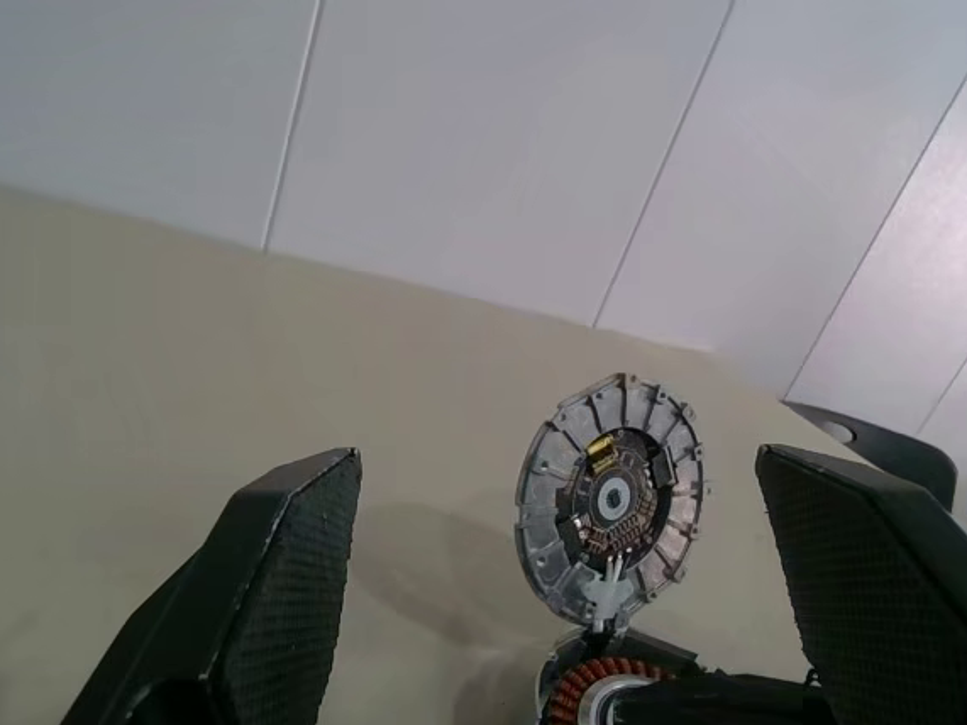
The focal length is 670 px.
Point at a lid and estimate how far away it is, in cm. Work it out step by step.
Location: (612, 478)
Edges: (610, 376), (610, 627)
Apparent size = 627 - 376 = 251 px
True size ≈ 9.0 cm
Depth = focal length * true size / apparent size = 670 * 9.0 / 251 = 24.0 cm
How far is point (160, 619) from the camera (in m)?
0.063
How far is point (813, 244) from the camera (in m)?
0.899
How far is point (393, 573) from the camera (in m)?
0.270
